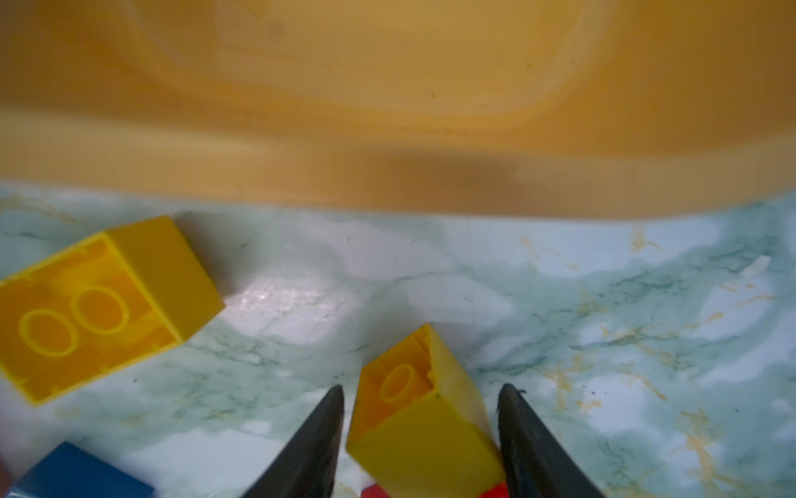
Operator: How distant is the yellow lego @ [114, 299] from the gripper fingertips?
Robot: 90 mm
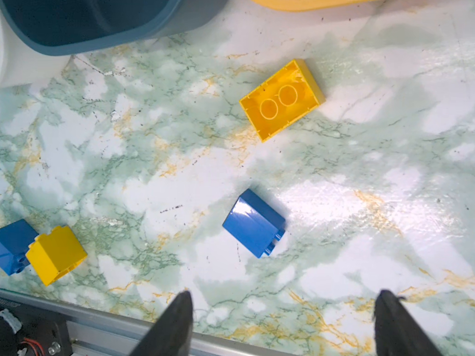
Operator: How distant is the small blue studded plastic brick @ [256, 225] from the gripper fingertips?
Robot: 140 mm
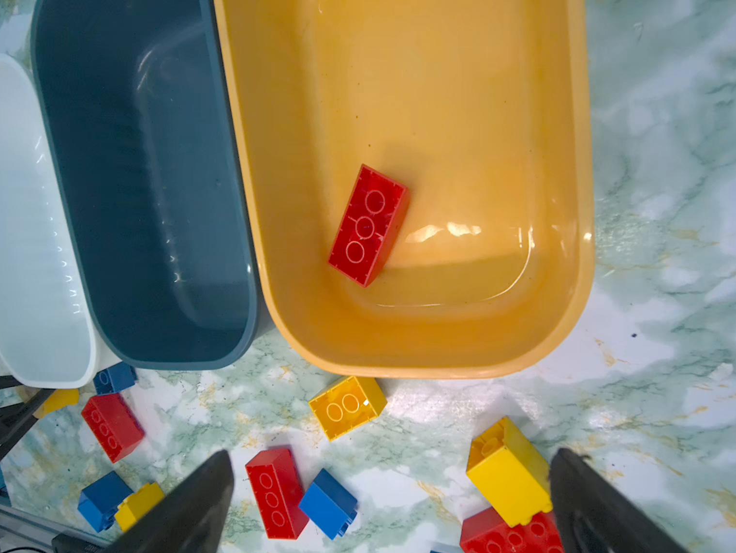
Operator: How distant is the red lego @ [375, 212] from the gripper fingertips?
Robot: 136 mm
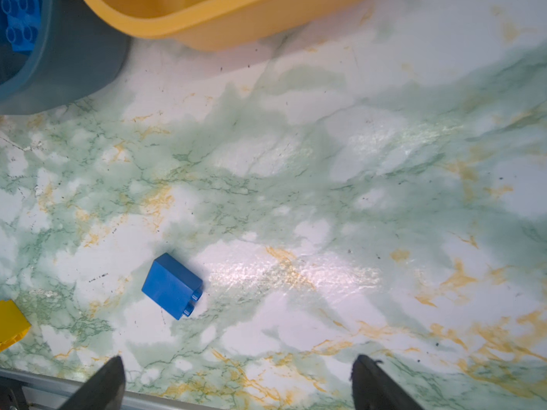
Operator: How distant is the blue brick @ [174, 286] from the gripper fingertips?
Robot: 111 mm
